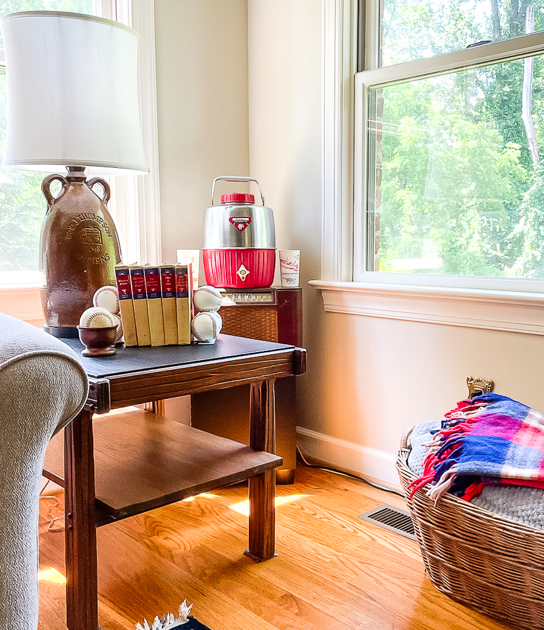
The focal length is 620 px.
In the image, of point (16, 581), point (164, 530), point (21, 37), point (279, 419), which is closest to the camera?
point (16, 581)

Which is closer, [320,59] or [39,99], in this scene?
[39,99]

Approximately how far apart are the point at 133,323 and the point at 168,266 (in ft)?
0.55

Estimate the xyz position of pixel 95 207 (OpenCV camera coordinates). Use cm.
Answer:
(-47, -29, 164)

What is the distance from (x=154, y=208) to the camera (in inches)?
88.4

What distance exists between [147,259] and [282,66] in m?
0.89

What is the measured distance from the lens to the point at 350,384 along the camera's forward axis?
219cm

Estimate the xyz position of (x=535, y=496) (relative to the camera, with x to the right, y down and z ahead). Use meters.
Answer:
(0.52, 0.35, 1.20)

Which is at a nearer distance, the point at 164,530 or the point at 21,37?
the point at 21,37

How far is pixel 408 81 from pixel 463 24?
9.0 inches

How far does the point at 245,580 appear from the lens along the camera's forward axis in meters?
1.50

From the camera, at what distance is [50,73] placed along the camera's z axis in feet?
4.90

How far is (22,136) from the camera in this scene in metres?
1.52

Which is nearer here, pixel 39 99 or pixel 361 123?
pixel 39 99

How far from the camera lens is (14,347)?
2.49ft

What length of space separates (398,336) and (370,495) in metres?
0.53

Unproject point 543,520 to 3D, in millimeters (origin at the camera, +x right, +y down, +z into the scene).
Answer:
(520, 393, 1176)

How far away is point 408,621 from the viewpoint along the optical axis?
1333 millimetres

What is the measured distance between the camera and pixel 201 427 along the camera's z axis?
208cm

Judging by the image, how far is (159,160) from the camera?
7.43 ft

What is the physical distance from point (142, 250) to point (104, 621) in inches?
50.0

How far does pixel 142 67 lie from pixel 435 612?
1.91 m

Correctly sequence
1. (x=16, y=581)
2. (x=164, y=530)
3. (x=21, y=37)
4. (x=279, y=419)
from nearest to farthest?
(x=16, y=581), (x=21, y=37), (x=164, y=530), (x=279, y=419)
